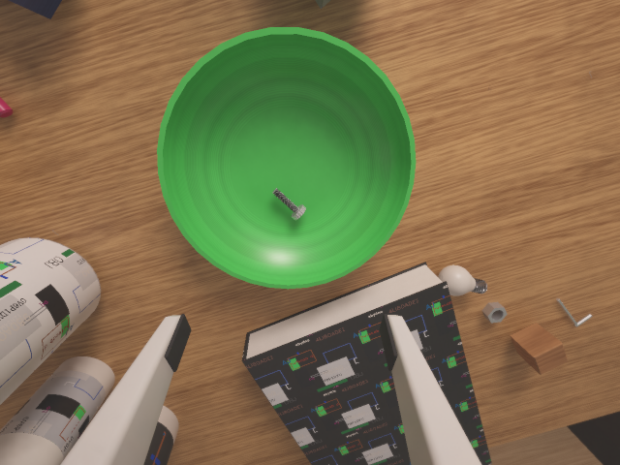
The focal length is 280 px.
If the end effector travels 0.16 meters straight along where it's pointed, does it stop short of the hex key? nope
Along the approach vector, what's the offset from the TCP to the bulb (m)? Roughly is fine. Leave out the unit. 0.07
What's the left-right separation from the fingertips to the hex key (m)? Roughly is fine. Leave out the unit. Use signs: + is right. +0.26
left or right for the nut right
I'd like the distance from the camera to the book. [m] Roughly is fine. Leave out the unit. 0.23
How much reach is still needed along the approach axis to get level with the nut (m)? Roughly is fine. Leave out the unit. 0.08
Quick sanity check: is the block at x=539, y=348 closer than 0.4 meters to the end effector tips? yep
